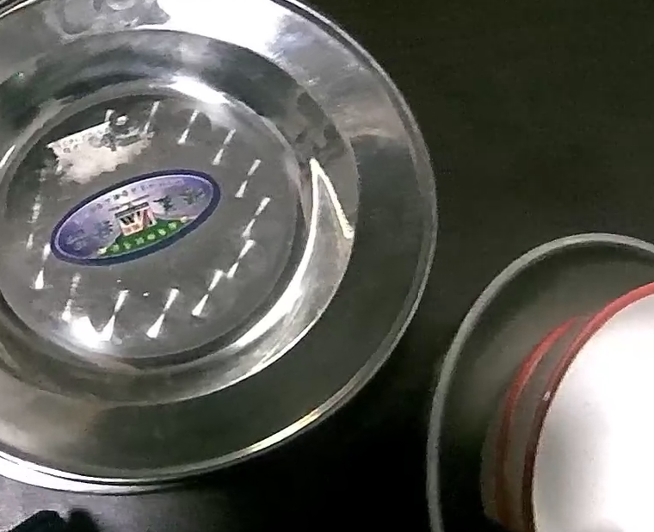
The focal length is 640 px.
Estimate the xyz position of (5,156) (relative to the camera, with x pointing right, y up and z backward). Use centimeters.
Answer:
(-9.4, 3.6, -17.2)

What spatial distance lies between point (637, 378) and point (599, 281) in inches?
1.07

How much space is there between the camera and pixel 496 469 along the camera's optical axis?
130mm

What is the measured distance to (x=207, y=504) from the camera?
0.532ft

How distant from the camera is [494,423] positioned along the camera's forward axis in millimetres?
136

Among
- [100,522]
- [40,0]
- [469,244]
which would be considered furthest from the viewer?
[469,244]

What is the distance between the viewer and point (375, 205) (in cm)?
18.3

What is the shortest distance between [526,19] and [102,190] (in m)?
0.20

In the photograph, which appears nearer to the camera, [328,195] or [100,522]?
[100,522]

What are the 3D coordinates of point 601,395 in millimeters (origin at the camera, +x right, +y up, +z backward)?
(72, -31, -154)

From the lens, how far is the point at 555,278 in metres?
0.16

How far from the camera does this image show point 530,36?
0.26 metres

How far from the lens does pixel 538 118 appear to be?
0.803ft

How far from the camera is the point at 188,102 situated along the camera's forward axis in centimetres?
19.5

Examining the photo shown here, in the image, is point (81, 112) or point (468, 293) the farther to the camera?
point (468, 293)

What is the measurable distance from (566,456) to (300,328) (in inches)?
3.05

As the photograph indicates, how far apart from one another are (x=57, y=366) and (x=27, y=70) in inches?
3.63

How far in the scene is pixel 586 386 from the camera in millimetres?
155

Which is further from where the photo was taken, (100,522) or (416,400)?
(416,400)

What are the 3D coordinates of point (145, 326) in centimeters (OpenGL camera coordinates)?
(-4.9, -1.6, -16.8)

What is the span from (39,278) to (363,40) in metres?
0.15

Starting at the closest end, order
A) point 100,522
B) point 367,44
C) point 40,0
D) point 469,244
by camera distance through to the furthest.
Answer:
point 100,522 → point 40,0 → point 469,244 → point 367,44

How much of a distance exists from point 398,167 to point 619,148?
127 millimetres
